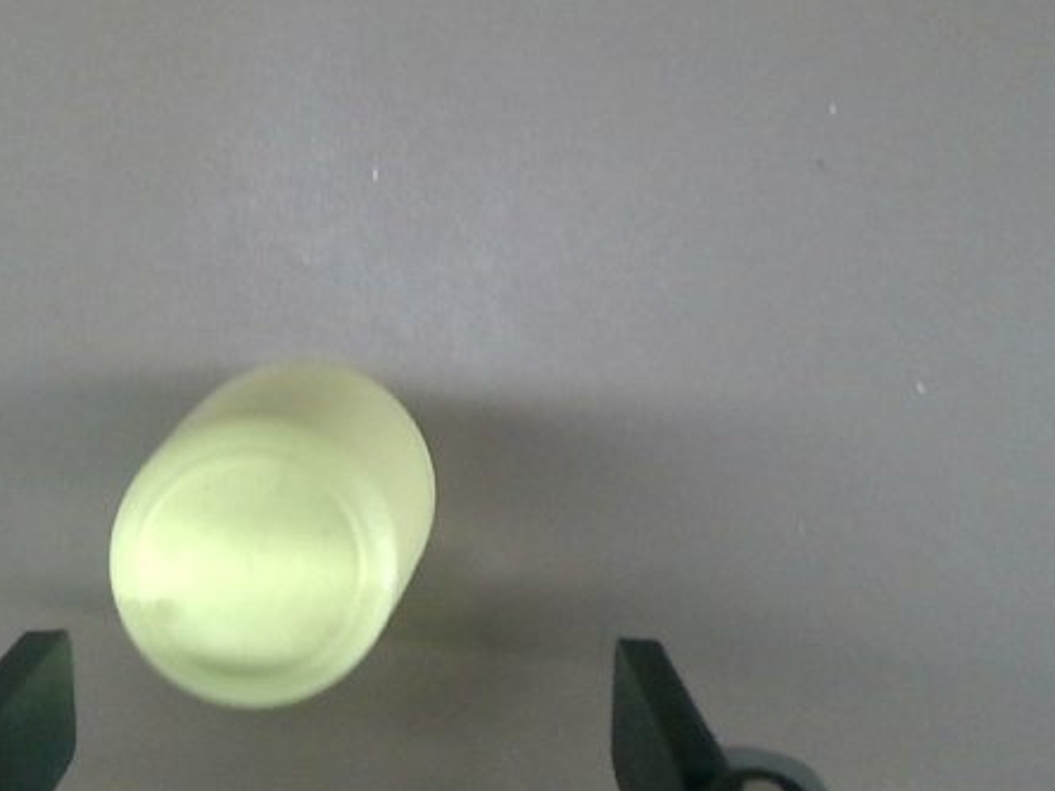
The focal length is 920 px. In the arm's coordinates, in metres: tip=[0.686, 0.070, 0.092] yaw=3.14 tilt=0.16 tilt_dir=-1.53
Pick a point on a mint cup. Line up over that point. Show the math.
Mint cup: pixel (272, 526)
Where the gripper would land: (354, 649)
Gap right in the picture ~ -0.014 m
Gap up in the picture ~ 0.024 m
Picture right, in the arm's axes = (cos(yaw), sin(yaw)) = (cos(3.14), sin(3.14)) = (-1.000, 0.002)
Picture up, in the arm's axes = (-sin(yaw), cos(yaw)) = (-0.002, -1.000)
Move = gap right * picture right + gap up * picture up = -0.014 * (-1.000, 0.002) + 0.024 * (-0.002, -1.000) = (0.014, -0.024) m
New position = tip + move = (0.686, 0.070) + (0.014, -0.024) = (0.700, 0.046) m
Distance to move = sqrt(0.014**2 + (-0.024)**2) = 0.028 m
Lined up to begin with (within 0.02 m)? 0.028 >= 0.02, so no
